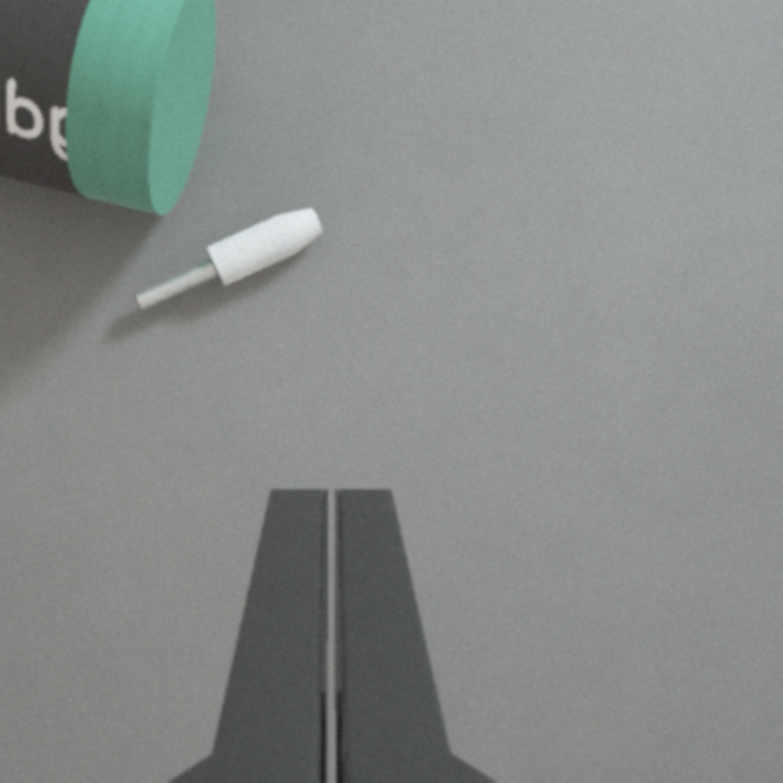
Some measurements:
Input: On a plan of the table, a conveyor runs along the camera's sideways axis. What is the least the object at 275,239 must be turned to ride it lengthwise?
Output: About 26 deg
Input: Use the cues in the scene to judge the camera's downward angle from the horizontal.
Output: About 82 deg
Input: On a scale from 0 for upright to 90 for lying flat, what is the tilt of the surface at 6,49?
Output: About 72 deg
